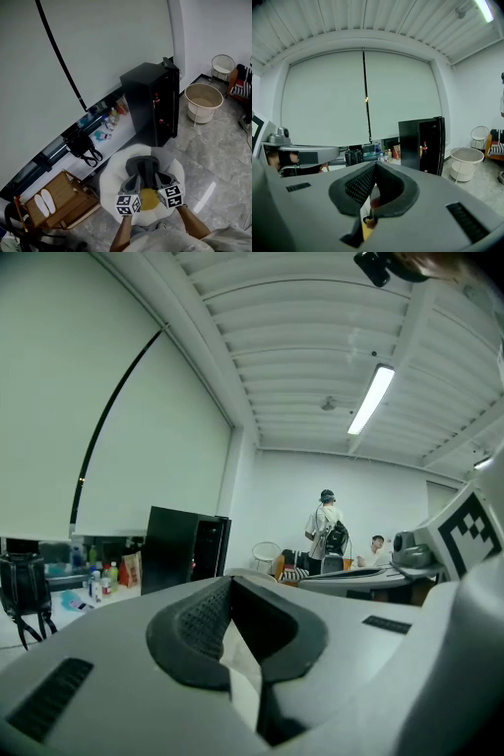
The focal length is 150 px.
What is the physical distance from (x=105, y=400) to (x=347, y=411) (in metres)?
2.871

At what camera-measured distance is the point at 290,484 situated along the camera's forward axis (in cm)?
302.2

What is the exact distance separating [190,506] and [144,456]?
0.761 meters

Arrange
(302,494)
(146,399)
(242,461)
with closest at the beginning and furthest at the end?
(146,399) < (242,461) < (302,494)

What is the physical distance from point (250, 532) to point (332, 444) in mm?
2496

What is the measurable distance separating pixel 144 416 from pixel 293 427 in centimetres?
253.5

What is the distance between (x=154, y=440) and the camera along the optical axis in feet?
3.142

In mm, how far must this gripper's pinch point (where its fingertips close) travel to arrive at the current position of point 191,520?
680

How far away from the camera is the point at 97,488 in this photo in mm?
592

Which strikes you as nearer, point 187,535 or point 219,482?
point 187,535

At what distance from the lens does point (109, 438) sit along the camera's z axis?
617 mm

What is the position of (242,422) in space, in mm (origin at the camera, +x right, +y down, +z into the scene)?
(-142, -1326, 2245)

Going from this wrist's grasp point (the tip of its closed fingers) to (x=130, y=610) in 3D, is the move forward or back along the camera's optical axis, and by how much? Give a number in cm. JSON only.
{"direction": "back", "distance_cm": 6.2}

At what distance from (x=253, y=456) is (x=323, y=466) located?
1468mm

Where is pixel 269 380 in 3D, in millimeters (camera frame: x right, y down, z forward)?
(280, -1647, 1666)

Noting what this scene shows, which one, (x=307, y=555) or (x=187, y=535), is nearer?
(x=187, y=535)

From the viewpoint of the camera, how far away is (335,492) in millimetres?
2827

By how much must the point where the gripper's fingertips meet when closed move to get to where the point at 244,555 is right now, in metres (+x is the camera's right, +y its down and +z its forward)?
(-0.127, 0.998, 2.820)

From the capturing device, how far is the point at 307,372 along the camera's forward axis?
4.750 feet

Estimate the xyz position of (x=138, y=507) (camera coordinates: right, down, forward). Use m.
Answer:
(-0.829, 0.028, 0.914)

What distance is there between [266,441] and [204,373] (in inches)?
79.33

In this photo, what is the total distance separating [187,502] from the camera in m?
1.484

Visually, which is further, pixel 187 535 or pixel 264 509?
pixel 264 509

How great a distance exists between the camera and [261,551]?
279.5 cm

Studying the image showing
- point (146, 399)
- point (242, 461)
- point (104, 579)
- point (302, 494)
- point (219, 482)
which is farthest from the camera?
point (302, 494)

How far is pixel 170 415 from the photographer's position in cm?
106.5

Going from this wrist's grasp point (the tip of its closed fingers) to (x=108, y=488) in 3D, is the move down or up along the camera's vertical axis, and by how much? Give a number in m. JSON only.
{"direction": "up", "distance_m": 0.146}
